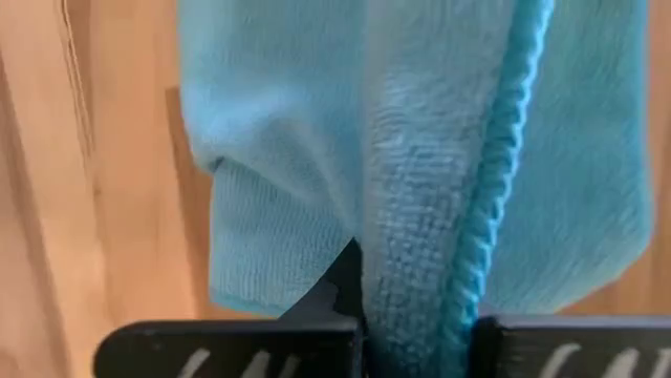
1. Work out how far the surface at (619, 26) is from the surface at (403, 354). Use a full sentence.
In the real scene, the surface at (619, 26) and the surface at (403, 354) are separated by 0.106 m, point to point.
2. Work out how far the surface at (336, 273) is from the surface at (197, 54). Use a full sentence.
In the real scene, the surface at (336, 273) and the surface at (197, 54) are separated by 0.104 m, point to point.
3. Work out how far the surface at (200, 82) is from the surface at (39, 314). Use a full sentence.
In the real scene, the surface at (200, 82) and the surface at (39, 314) are separated by 0.167 m, point to point.
